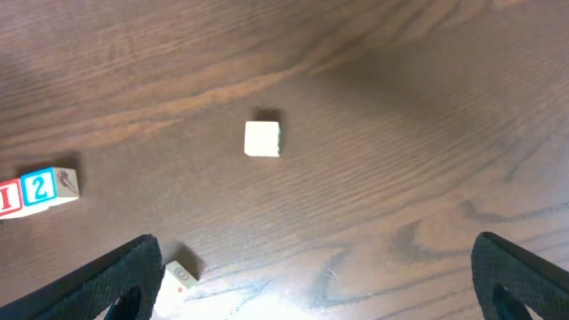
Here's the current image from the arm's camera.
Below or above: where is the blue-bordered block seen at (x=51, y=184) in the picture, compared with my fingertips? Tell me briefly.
The blue-bordered block seen at (x=51, y=184) appears above the fingertips in the picture.
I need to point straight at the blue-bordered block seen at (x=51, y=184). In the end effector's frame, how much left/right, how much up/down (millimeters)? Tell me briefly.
Move the gripper 235 mm left and 84 mm down.
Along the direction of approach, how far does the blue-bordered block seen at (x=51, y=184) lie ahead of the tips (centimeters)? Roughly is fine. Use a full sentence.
Along the gripper's pointing direction, the blue-bordered block seen at (x=51, y=184) lies ahead of the fingertips by 17 cm.
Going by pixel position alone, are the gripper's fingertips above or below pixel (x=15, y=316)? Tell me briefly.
In the photo, the gripper's fingertips are above pixel (x=15, y=316).
